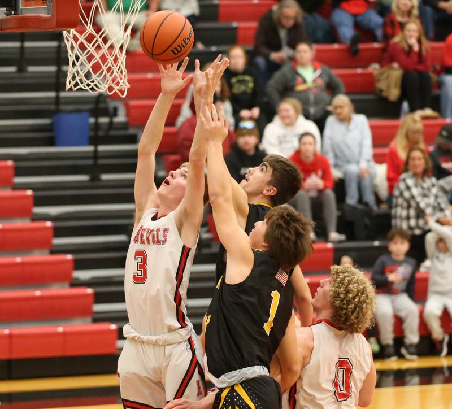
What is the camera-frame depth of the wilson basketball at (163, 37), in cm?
886.2
